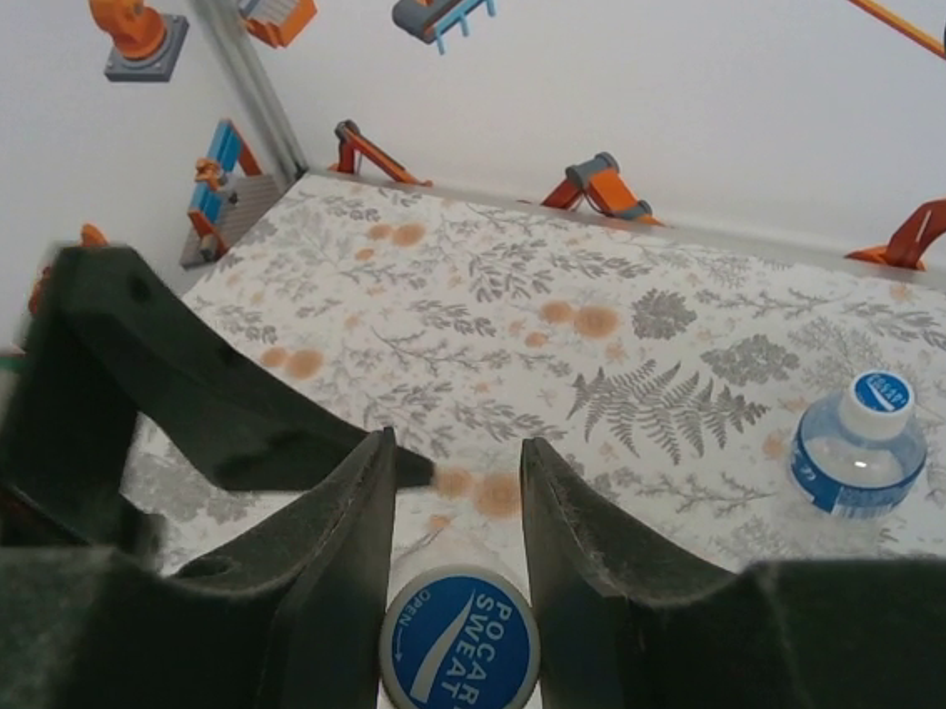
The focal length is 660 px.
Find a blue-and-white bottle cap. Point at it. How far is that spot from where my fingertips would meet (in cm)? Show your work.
Where the fingertips would meet: pixel (459, 449), depth ≈ 14.9 cm
Blue-and-white bottle cap: pixel (457, 643), depth ≈ 10.9 cm
Forward = object depth − fingertip depth = 10.9 − 14.9 = -4.0 cm
Right of the fingertips ≈ 0.0 cm
Down from the fingertips ≈ 2.7 cm
Total distance = √(forward² + right² + down²) = √((-4.0)² + 0.0² + 2.7²) = 4.8 cm
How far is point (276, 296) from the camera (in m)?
0.751
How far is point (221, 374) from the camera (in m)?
0.176
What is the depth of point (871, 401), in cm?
33.0
